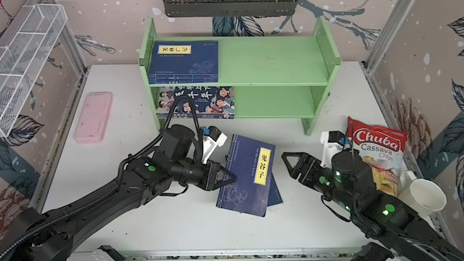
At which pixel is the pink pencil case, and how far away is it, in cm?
(96, 108), 107.1 cm
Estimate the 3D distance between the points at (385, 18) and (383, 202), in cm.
77.2
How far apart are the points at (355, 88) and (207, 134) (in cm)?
71.0
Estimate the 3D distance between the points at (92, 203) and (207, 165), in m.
0.281
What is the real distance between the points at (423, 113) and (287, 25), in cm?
53.2
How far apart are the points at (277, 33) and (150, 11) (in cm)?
48.2
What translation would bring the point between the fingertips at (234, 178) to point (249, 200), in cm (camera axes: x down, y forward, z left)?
5.2, -1.1, -3.6
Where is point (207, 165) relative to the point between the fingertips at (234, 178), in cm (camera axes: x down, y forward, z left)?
-4.9, -6.6, 6.8
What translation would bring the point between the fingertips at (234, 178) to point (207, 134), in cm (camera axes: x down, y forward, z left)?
-11.6, -3.1, 6.7
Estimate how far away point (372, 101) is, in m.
1.123
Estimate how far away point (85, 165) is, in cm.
95.6
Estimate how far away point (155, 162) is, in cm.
65.4
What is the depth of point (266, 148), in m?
0.801
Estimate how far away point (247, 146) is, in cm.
77.3
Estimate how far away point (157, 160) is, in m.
0.650
